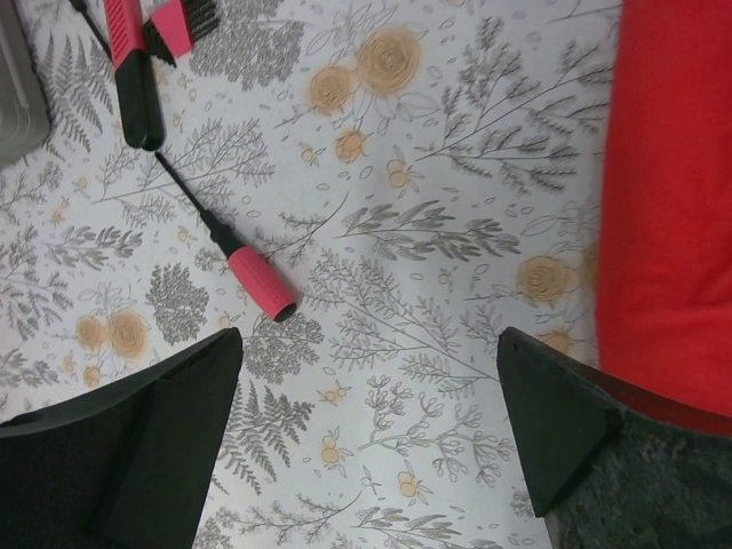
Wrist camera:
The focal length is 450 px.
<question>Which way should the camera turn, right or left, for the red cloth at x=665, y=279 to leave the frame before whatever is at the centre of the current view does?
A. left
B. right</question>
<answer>A</answer>
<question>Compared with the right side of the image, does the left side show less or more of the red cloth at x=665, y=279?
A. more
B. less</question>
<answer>B</answer>
